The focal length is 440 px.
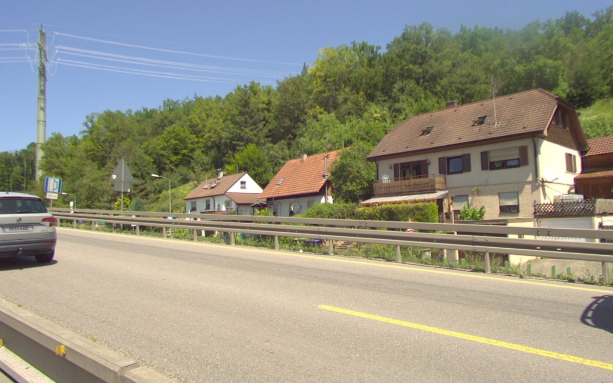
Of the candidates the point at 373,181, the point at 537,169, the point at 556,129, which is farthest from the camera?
the point at 373,181

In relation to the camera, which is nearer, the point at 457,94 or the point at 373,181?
the point at 373,181

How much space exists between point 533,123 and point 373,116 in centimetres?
4227

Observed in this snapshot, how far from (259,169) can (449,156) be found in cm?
4315

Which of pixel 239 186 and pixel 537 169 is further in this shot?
pixel 239 186

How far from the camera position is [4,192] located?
27.9 feet

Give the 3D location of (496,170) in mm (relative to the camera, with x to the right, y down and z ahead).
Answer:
(12274, -1326, 28989)

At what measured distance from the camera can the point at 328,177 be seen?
42074mm

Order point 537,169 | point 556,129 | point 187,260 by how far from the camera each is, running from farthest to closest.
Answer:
point 556,129, point 537,169, point 187,260

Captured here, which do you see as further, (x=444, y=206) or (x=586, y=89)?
(x=586, y=89)

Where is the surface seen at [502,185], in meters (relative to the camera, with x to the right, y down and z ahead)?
(12.48, -0.38, 28.58)

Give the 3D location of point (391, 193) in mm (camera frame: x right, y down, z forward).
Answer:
(6217, 119, 32666)

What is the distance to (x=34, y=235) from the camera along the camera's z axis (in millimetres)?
7863

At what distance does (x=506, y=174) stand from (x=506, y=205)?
6.19ft

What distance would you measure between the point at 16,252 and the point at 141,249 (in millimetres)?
5269

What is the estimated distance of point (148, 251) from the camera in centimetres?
1229

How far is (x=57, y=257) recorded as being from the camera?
8.14 meters

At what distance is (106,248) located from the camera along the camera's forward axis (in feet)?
42.3

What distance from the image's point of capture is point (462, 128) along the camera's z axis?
1269 inches

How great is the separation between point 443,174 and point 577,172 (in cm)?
1015

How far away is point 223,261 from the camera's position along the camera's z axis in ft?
34.2

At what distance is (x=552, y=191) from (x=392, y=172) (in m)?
10.8

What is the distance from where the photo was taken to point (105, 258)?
10.8 metres
